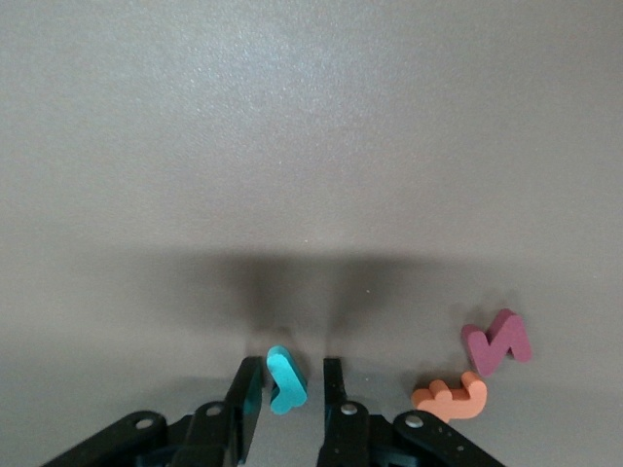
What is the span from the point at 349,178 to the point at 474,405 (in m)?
0.11

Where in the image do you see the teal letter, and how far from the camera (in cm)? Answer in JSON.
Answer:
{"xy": [284, 379], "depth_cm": 15.2}

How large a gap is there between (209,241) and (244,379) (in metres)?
0.06

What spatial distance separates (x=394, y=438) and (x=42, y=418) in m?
0.15

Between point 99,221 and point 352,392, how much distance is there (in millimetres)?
128

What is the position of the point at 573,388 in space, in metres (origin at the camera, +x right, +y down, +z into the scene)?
(0.120, 0.070, 0.173)

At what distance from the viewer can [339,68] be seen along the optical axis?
0.467ft

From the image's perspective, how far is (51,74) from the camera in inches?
5.39

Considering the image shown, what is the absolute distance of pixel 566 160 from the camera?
0.15m

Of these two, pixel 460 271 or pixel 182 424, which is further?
pixel 460 271

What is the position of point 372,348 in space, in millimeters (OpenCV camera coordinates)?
(25, 48, 164)

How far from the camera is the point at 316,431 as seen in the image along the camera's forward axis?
0.17 metres

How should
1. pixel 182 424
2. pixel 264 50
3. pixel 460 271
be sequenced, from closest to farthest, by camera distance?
pixel 182 424
pixel 264 50
pixel 460 271

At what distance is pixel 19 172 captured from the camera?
14.2 cm

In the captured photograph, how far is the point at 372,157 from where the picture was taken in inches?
5.87

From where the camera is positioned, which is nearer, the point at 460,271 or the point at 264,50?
the point at 264,50

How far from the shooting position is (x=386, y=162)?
15.0 centimetres

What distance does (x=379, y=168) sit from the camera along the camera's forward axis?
0.15 metres
